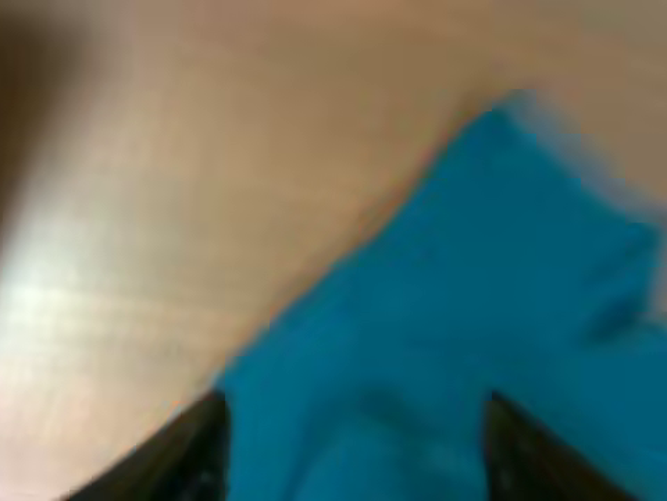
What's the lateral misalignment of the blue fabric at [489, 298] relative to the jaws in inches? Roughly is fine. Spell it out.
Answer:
Right by three inches.
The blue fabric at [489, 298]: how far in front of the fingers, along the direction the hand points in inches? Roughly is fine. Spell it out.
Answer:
Six inches.
